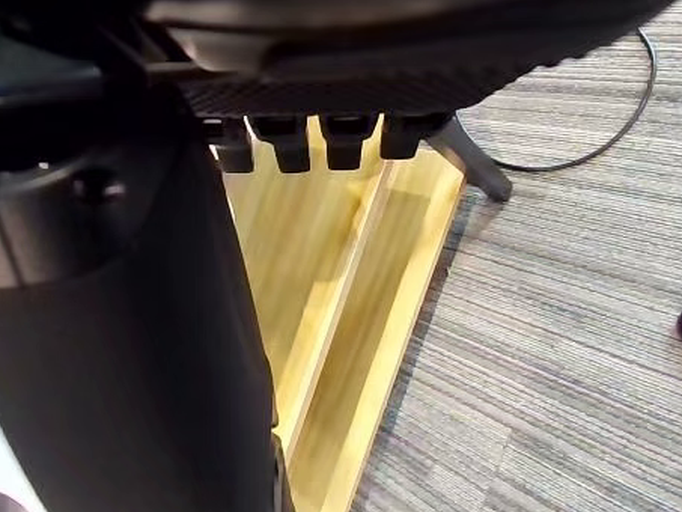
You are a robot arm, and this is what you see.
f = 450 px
Question: Camera distance of the surface at [447, 390] in millimetres? Leave out the unit.
Answer: 621

Question: Let me know the depth of the surface at [496, 392]. [millimetres] Leave out the unit.
Answer: 592

Question: Range to the surface at [651, 247] in millimetres? Leave out the unit.
Answer: 534

Question: Say which is nearer to the lens: the surface at [300, 107] or the surface at [395, 354].
Answer: surface at [300, 107]

Question: Distance of the surface at [429, 161] from the lens in millimetres? Leave out the unit.
Answer: 546

